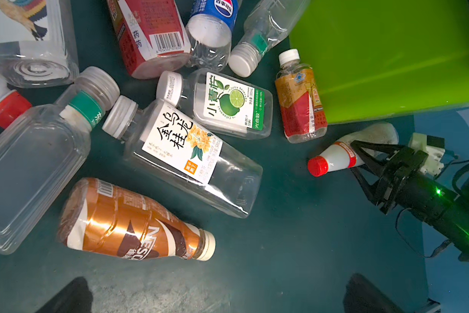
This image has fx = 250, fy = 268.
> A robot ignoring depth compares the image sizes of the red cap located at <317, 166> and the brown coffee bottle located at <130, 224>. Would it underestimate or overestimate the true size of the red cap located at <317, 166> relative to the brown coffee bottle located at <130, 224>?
underestimate
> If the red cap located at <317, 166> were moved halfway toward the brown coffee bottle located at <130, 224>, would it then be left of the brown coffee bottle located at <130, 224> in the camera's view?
no
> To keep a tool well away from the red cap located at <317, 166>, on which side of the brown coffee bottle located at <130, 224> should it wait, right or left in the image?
left
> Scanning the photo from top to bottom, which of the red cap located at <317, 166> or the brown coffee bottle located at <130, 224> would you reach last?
the brown coffee bottle
